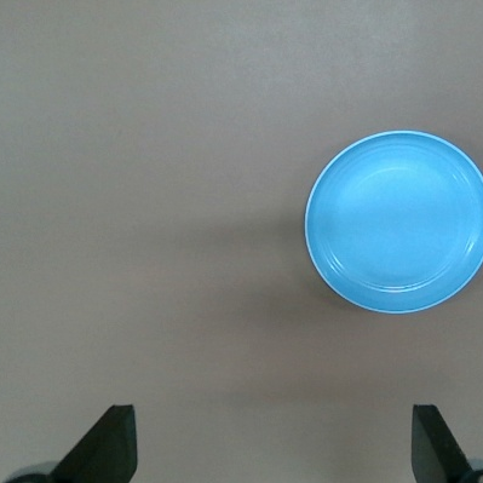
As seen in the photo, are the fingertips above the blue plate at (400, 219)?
No.
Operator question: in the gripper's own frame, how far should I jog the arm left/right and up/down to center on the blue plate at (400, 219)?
4.5 in right, 2.0 in up.
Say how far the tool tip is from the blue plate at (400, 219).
14.8 in.
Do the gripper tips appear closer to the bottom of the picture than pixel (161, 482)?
No.
